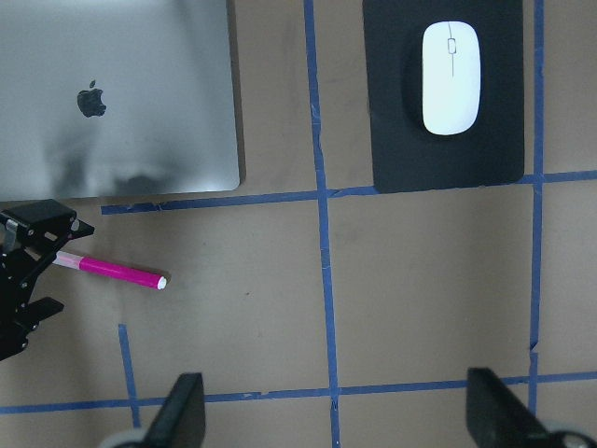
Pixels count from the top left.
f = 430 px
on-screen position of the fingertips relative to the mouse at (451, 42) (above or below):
below
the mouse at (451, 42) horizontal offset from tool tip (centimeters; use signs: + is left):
-13.8
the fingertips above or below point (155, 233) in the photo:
below
